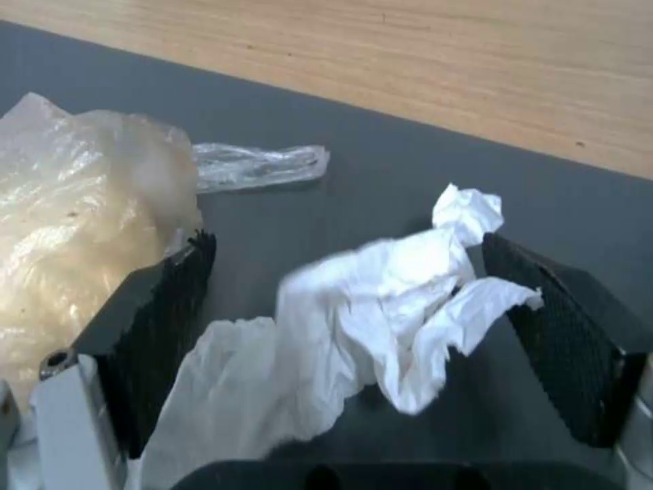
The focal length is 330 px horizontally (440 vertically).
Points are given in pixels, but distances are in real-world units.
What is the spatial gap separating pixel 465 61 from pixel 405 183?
0.384ft

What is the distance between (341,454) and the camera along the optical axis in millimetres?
109

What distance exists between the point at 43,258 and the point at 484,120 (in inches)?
8.67

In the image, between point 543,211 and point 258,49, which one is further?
point 258,49

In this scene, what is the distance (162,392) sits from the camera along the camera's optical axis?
0.295ft

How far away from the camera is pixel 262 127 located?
0.198 metres

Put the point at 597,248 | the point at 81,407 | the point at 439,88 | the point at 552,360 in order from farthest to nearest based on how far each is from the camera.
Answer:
the point at 439,88 > the point at 597,248 > the point at 552,360 > the point at 81,407

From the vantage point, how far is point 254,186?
0.174 metres

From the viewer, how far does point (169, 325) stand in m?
0.095

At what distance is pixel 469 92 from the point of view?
8.62 inches

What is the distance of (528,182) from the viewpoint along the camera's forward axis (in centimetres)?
17.2

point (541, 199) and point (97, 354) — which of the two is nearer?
point (97, 354)

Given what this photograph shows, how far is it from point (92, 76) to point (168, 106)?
0.070 metres

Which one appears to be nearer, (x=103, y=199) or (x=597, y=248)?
(x=103, y=199)

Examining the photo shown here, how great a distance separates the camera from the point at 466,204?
0.460 feet

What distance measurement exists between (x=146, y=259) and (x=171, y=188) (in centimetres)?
2.4

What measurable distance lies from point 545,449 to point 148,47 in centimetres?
30.6

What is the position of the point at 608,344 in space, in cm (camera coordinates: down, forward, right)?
(1.7, 7.4, 6.4)

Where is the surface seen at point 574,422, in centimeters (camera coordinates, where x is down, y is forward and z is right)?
(3.5, 8.5, 6.4)

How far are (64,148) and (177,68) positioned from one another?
14.3cm

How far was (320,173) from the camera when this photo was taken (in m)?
0.177

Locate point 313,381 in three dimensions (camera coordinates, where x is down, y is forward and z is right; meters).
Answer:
(0.033, 0.104, -0.004)

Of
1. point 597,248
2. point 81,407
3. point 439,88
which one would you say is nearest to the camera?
point 81,407
